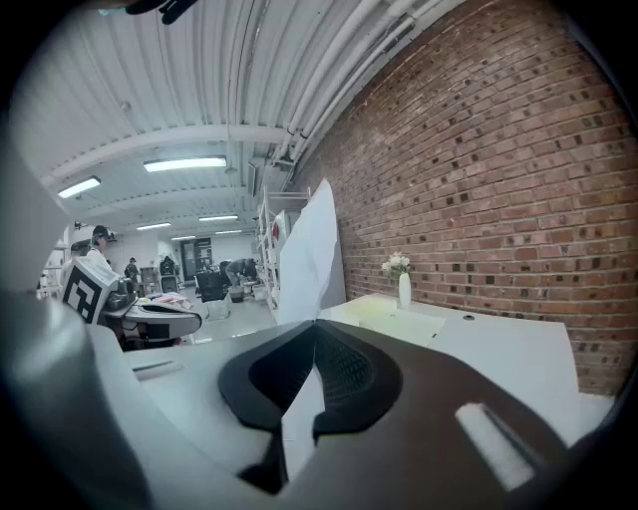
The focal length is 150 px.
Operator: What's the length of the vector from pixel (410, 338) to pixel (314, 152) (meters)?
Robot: Just about 2.29 m.
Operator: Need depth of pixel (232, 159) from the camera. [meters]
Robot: Approximately 2.32 m.
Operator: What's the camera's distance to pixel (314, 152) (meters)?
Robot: I'd say 1.92 m.
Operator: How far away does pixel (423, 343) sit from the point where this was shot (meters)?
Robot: It's roughly 0.48 m from the lens.
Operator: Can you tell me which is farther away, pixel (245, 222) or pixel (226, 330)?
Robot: The more distant is pixel (245, 222).
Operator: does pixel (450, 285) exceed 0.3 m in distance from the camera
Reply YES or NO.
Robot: YES
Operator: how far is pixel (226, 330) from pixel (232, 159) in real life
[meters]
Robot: Roughly 3.07 m.
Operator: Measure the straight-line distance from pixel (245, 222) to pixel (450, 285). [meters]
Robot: About 4.74 m.
